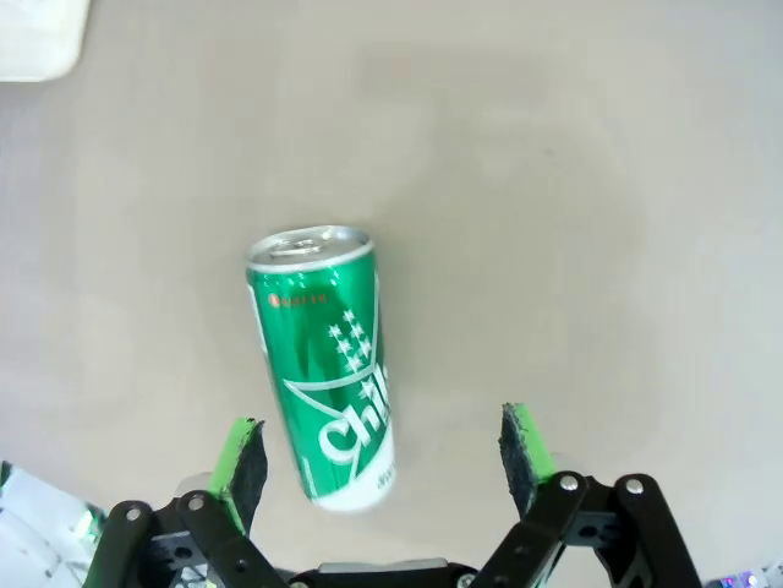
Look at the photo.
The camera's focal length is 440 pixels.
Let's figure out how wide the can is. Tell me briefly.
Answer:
To grasp the can, the gripper must open about 4.7cm.
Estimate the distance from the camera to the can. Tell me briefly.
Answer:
The range from the camera to the can is 15.5cm.
